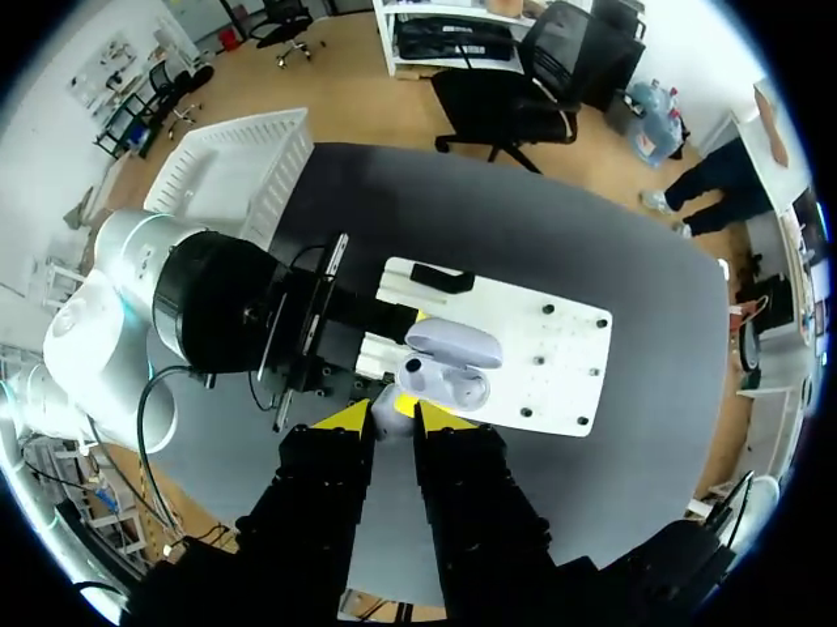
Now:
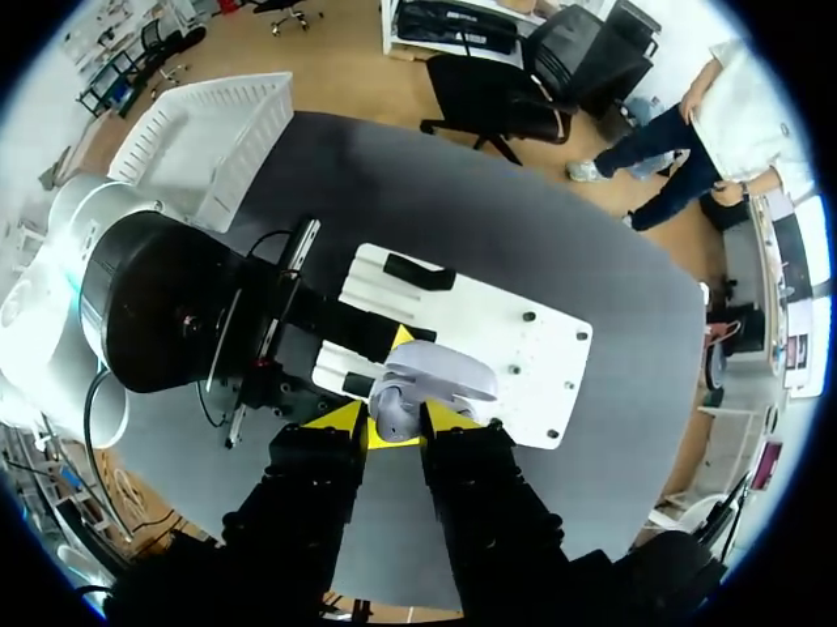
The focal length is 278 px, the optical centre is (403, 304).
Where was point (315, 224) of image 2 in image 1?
[344, 237]
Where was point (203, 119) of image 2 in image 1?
[229, 156]
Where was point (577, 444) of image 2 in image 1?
[607, 431]
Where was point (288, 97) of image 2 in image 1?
[307, 131]
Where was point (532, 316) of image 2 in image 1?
[552, 309]
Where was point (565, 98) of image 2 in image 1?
[568, 97]
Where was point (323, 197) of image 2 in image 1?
[349, 218]
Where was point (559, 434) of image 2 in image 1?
[588, 421]
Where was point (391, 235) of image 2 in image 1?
[414, 247]
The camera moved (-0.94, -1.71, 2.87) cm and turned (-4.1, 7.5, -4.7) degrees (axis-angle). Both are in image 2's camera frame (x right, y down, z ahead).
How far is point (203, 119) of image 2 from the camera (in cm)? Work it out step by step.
Same point in image 1: (229, 156)
Lens distortion: too large to triangulate
Depth ≈ 32.1 cm
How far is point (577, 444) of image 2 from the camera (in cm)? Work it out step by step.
Same point in image 1: (607, 431)
Lens distortion: too large to triangulate
Depth ≈ 27.3 cm
